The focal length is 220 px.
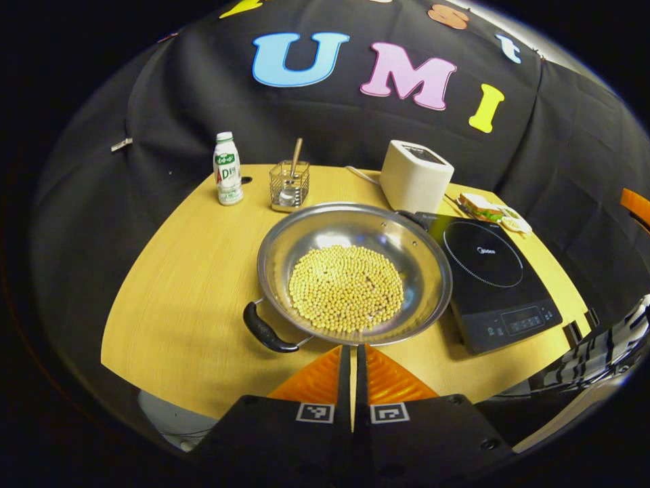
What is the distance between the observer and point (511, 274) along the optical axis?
0.30 meters

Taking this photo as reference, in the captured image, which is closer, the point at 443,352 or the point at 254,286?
the point at 443,352

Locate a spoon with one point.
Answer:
[292, 175]

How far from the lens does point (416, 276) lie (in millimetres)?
313

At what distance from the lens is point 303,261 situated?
0.34 metres

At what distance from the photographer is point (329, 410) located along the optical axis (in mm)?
64

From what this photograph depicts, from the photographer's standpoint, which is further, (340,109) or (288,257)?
(340,109)

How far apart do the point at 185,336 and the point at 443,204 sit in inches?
27.89

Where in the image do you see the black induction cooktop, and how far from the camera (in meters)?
(495,285), 0.283 meters

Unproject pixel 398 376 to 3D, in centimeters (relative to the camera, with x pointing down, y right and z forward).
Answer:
(8.1, 3.7, 9.1)

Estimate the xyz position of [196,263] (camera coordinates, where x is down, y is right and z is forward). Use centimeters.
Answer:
(3.9, -24.0, 34.8)

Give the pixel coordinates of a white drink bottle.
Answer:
[228,169]

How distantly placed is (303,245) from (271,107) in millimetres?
622

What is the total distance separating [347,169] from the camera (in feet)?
2.41

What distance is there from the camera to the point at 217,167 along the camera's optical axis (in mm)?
429

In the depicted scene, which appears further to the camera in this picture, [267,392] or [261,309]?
[261,309]

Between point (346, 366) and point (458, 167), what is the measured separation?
38.88 inches

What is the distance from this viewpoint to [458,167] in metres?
0.77

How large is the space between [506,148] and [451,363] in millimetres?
1098

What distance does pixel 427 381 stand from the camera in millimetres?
204

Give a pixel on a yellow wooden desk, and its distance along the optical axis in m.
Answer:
[191,299], 0.291 m

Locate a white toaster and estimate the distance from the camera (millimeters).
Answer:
(416, 177), 423 millimeters

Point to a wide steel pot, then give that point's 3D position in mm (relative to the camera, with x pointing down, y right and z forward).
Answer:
(353, 272), at (50, 44, 332)
